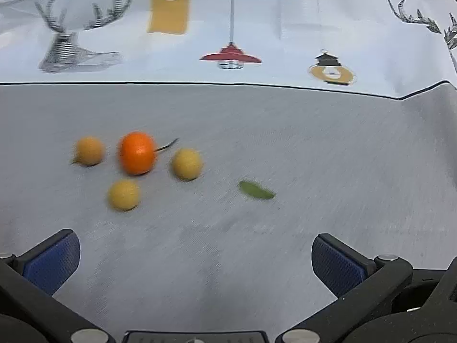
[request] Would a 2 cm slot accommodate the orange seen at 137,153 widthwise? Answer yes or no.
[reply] no
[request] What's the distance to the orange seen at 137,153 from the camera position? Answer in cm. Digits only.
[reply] 32
